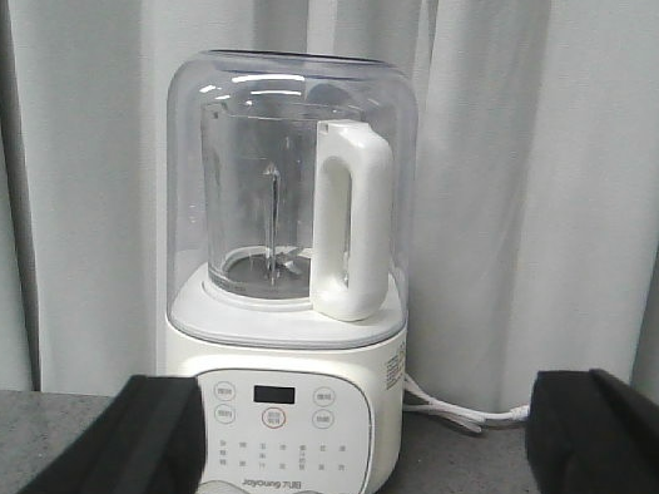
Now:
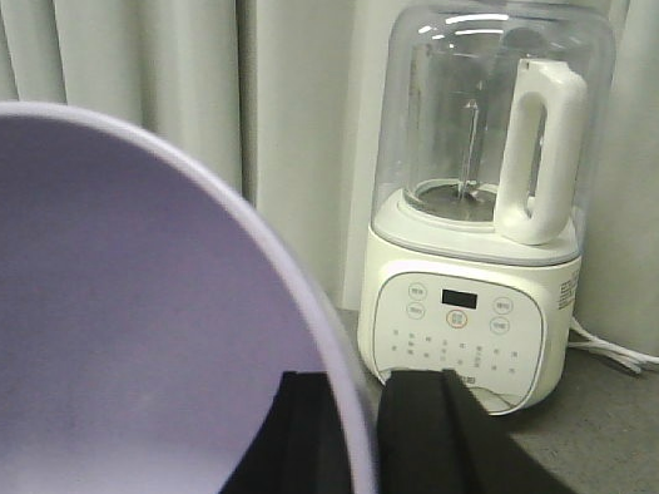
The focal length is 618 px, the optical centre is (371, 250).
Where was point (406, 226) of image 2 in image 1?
[210, 312]
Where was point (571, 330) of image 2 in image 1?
[408, 393]
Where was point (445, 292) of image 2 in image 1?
[257, 389]
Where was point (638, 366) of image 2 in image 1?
[477, 425]
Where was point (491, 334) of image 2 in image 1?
[315, 429]
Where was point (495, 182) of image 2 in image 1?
[311, 250]
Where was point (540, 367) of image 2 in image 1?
[372, 459]
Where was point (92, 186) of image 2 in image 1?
out of view
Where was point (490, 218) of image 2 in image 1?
[306, 293]
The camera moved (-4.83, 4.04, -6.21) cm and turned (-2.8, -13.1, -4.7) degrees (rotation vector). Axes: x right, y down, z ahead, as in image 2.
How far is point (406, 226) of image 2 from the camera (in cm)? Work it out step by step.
Match in image 1: (210, 312)
Lens distortion: small
Without the rotation = (210, 312) rotated by (2.8, 13.1, 4.7) degrees = (352, 273)
Shift in x = 352 - 406 = -54 px
Pixels from centre = 352 - 371 = -19 px
Depth = (focal length * move right - pixels from centre * move ahead) / shift = (618 * (-4.83) - (-19) * (-6.21)) / (-54) = (-2984.94 - 117.99) / (-54) = -3102.93 / (-54) = 57.5 cm
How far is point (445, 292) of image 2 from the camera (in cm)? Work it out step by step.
Match in image 1: (257, 389)
Lens distortion: small
Without the rotation = (257, 389) rotated by (2.8, 13.1, 4.7) degrees = (390, 352)
Shift in y = 352 - 292 = 60 px
Pixels from centre = 352 - 250 = 102 px
Depth = (focal length * move down - pixels from centre * move ahead) / shift = (618 * 4.04 - 102 * (-6.21)) / 60 = (2496.72 - (-633.42)) / 60 = 3130.14 / 60 = 52.2 cm
